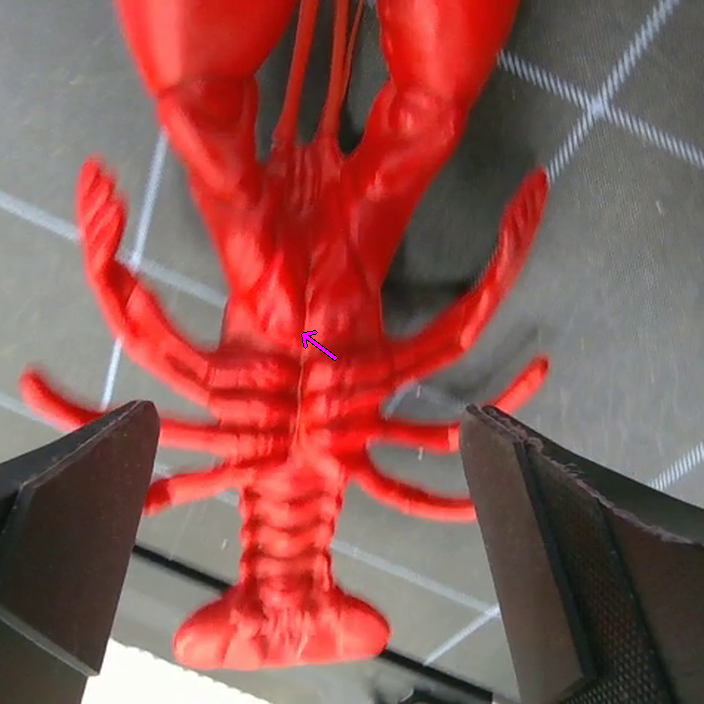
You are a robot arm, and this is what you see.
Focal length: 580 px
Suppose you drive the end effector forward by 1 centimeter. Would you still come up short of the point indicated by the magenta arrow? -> yes
